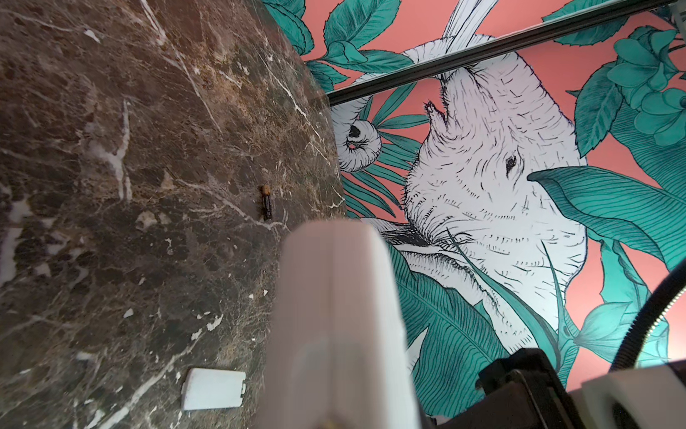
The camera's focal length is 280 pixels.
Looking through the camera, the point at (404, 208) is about 83.4 cm away.
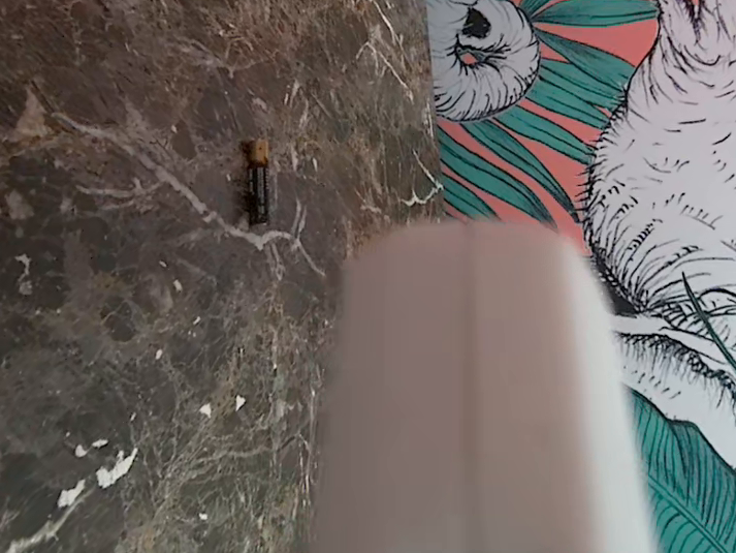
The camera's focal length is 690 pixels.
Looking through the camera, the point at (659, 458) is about 79.3 cm away.
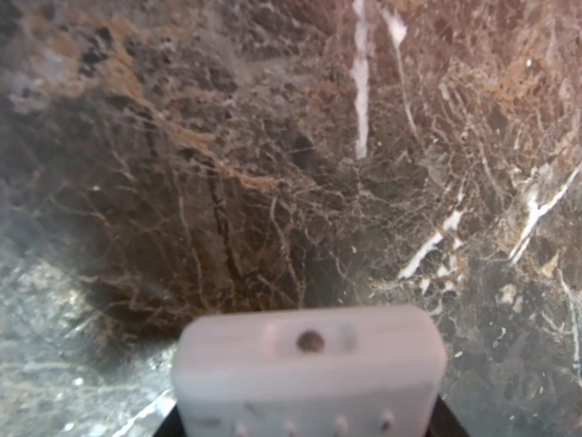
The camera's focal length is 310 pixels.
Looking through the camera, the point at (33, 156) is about 7.7 cm away.
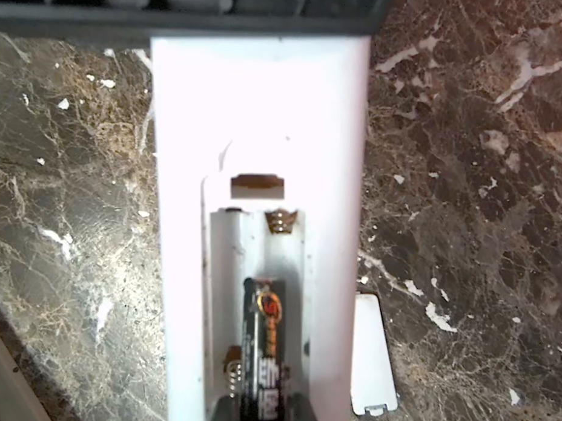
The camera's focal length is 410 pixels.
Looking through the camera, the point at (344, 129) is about 8.9 cm away.
